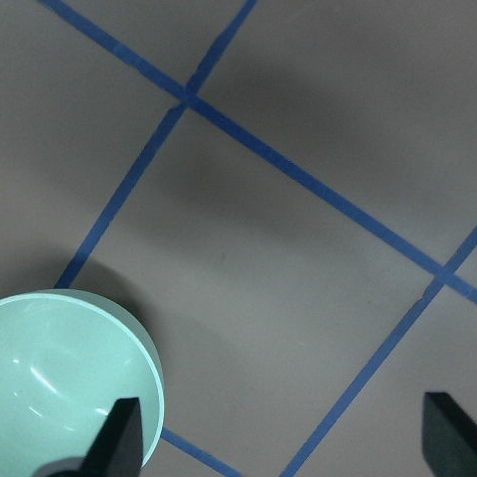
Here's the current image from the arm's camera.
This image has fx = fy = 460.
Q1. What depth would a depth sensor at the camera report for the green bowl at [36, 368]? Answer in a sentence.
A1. The z-distance from the camera to the green bowl at [36, 368] is 35.2 centimetres.

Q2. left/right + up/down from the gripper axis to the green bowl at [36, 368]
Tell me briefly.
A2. You'd move 17.2 centimetres left and 6.1 centimetres down.

